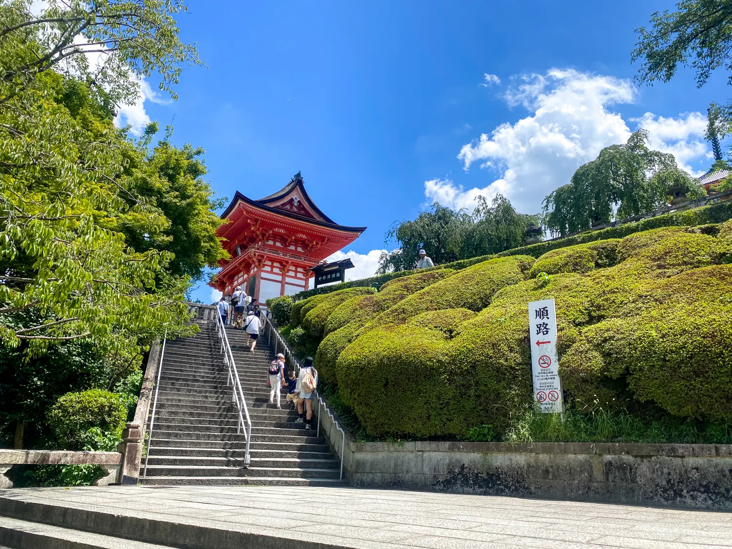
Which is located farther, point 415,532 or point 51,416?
point 51,416

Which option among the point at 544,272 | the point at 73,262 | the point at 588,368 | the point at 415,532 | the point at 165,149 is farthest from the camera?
the point at 165,149

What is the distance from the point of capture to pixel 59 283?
4762mm

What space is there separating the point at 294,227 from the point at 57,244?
23.8 metres

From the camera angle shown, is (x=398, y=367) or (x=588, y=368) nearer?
(x=588, y=368)

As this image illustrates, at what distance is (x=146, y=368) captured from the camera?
462 inches

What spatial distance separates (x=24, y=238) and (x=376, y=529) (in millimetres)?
4165

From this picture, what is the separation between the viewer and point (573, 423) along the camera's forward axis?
259 inches

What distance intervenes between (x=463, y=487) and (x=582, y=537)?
4597 millimetres

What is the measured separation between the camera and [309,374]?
10617mm

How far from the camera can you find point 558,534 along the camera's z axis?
3.10 m

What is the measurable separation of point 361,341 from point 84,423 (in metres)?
5.10

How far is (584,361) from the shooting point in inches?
261

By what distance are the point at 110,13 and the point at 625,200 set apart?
1900 cm

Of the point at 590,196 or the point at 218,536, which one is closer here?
the point at 218,536

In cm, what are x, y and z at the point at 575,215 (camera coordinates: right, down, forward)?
(893, -251, 2047)

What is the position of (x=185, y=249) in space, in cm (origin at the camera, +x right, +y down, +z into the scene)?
(-679, -93, 1805)

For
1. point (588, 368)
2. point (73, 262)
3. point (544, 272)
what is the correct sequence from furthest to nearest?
1. point (544, 272)
2. point (588, 368)
3. point (73, 262)

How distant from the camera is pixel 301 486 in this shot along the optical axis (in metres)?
8.24

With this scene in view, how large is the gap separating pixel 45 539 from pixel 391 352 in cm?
556

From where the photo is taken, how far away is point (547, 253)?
38.0 ft

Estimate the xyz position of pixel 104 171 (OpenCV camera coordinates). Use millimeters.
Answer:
(-3381, -1339, 6219)

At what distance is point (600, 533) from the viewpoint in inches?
125
